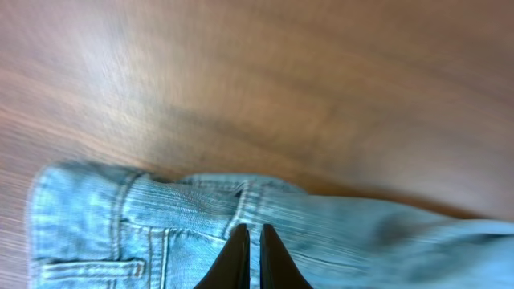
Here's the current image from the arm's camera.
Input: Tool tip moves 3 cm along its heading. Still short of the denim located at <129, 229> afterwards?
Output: yes
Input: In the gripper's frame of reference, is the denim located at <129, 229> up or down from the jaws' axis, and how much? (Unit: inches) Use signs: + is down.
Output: 2.6
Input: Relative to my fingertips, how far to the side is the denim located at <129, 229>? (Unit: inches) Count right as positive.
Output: -3.6
